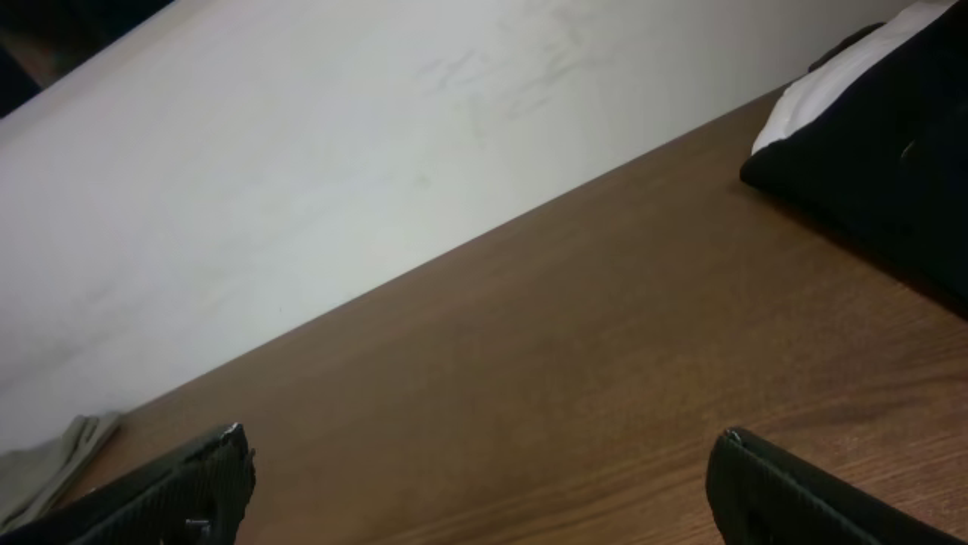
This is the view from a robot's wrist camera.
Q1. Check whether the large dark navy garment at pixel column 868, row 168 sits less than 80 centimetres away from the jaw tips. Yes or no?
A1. yes

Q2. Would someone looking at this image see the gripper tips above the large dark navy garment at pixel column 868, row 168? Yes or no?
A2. no

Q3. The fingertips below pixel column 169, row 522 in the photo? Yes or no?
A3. no

